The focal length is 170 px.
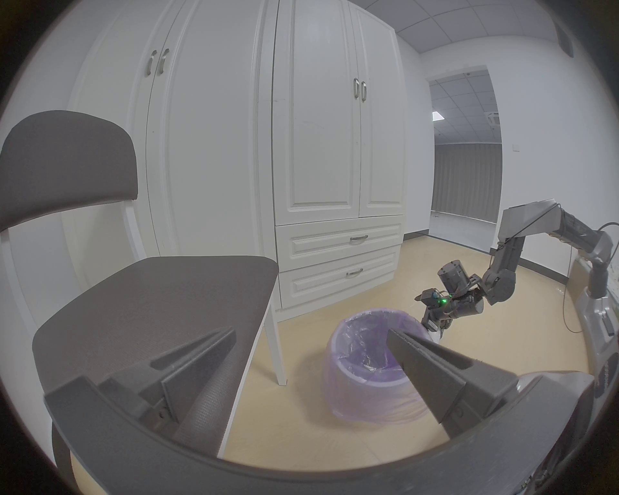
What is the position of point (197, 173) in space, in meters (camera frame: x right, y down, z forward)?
(-0.337, -0.225, 0.418)

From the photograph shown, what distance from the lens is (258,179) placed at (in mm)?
511

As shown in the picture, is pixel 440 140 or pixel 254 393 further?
pixel 440 140

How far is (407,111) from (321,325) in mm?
1281

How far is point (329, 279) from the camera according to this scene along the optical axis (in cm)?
78.8

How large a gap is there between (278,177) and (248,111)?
0.804 ft

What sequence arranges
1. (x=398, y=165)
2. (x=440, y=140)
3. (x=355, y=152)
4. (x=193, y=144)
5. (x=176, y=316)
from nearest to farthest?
1. (x=176, y=316)
2. (x=193, y=144)
3. (x=355, y=152)
4. (x=398, y=165)
5. (x=440, y=140)

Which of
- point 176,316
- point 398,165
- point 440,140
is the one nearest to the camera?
point 176,316

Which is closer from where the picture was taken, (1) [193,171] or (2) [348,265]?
(1) [193,171]

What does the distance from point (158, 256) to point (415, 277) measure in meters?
1.448

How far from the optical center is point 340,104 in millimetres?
549

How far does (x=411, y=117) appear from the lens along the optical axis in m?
1.512

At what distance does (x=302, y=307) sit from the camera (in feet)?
2.511

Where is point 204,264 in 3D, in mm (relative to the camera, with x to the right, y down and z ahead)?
(-202, 31, 290)

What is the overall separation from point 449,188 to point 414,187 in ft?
16.062

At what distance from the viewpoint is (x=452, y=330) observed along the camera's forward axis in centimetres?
58.0

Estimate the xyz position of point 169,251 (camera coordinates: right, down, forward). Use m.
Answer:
(-0.450, 0.011, 0.439)

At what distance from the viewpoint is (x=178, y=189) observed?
405 mm

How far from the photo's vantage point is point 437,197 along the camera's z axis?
16.488ft

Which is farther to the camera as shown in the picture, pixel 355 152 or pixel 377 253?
pixel 377 253

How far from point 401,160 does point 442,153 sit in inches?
265.56

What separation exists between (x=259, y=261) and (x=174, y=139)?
0.460 metres

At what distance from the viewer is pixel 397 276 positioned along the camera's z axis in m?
1.117
